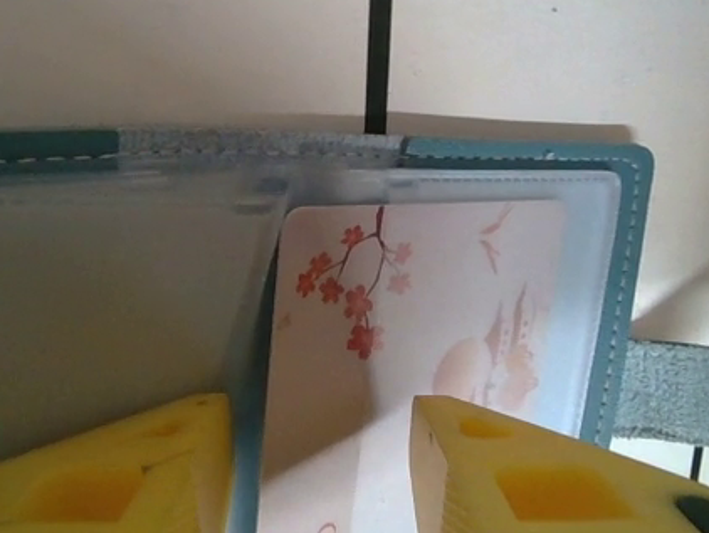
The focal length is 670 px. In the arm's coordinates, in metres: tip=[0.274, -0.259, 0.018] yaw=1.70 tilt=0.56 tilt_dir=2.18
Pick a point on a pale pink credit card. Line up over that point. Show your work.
Pale pink credit card: pixel (447, 315)
Spot straight below the gripper: (300, 407)
Offset right in the image ≈ 0.026 m
Offset up in the image ≈ 0.011 m
Image right, in the arm's axes = (cos(yaw), sin(yaw)) = (cos(1.70), sin(1.70)) = (-0.129, 0.992)
Image up, in the arm's axes = (-sin(yaw), cos(yaw)) = (-0.992, -0.129)
Move = offset right × image right + offset up × image up = 0.026 × (-0.129, 0.992) + 0.011 × (-0.992, -0.129) = (-0.014, 0.024) m
Target = tip + move = (0.274, -0.259) + (-0.014, 0.024) = (0.260, -0.235) m
Length of the move = √((-0.014)² + 0.024²) = 0.028 m
Lined up already (within 0.02 m)? 0.028 ≥ 0.02, so no
